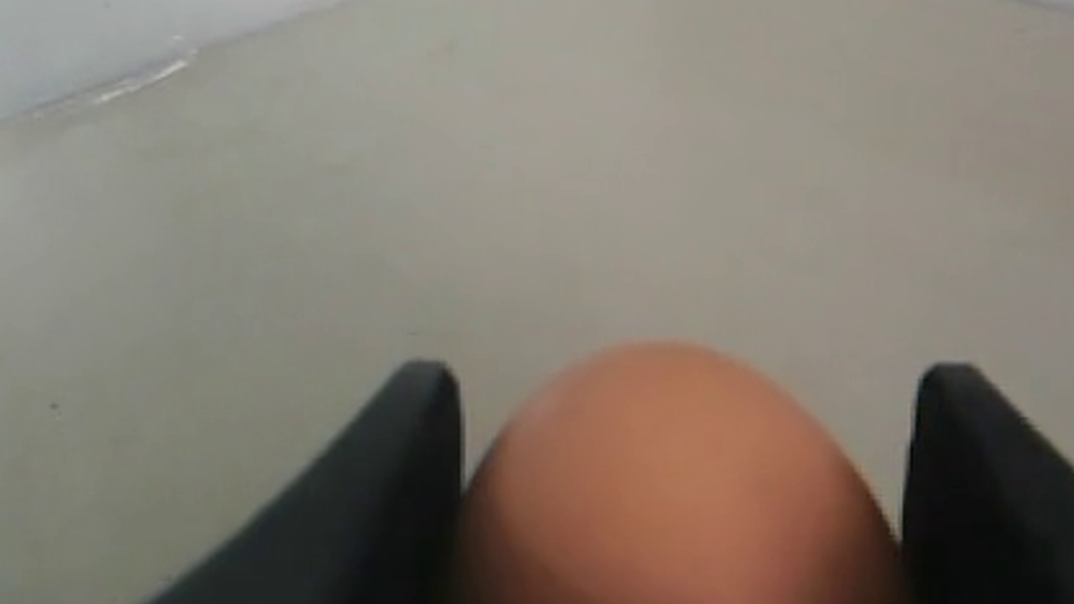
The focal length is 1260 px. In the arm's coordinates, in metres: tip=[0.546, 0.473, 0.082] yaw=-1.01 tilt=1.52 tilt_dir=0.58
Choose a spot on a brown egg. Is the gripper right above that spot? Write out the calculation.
Brown egg: at (684, 600)
Spot straight below the gripper: (693, 454)
Error right in the image ≈ 0.001 m
Error up in the image ≈ -0.029 m
Image right, in the arm's axes = (cos(yaw), sin(yaw)) = (cos(-1.01), sin(-1.01)) = (0.532, -0.847)
Image up, in the arm's axes = (-sin(yaw), cos(yaw)) = (0.847, 0.532)
Move = error right × image right + error up × image up = 0.001 × (0.532, -0.847) + (-0.029) × (0.847, 0.532) = (-0.024, -0.016) m
New position = tip + move = (0.546, 0.473) + (-0.024, -0.016) = (0.522, 0.457) m
Length of the move = √((-0.024)² + (-0.016)²) = 0.029 m
Lined up (within 0.02 m)? 0.029 ≥ 0.02, so no
